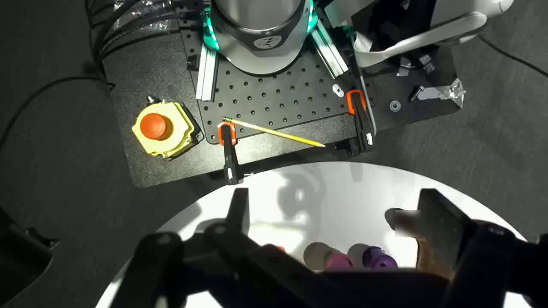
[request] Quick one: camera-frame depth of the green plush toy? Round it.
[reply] I can't find the green plush toy in this picture.
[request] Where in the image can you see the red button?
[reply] (x=160, y=128)
